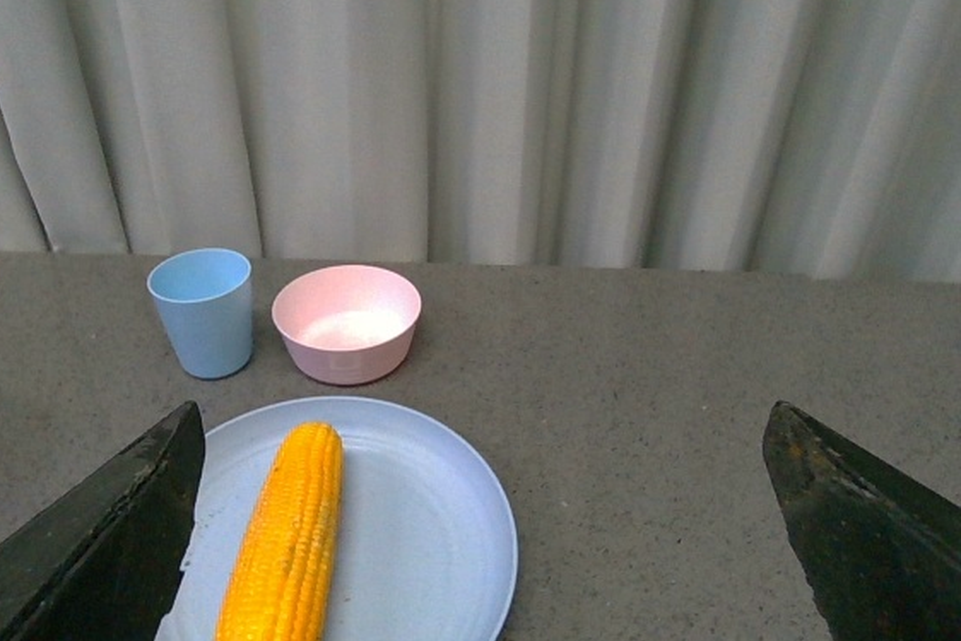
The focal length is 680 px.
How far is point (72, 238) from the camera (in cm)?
71.3
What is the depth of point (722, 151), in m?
0.639
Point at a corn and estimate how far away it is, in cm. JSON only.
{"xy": [274, 600], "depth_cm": 32.1}
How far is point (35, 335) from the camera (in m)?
0.595
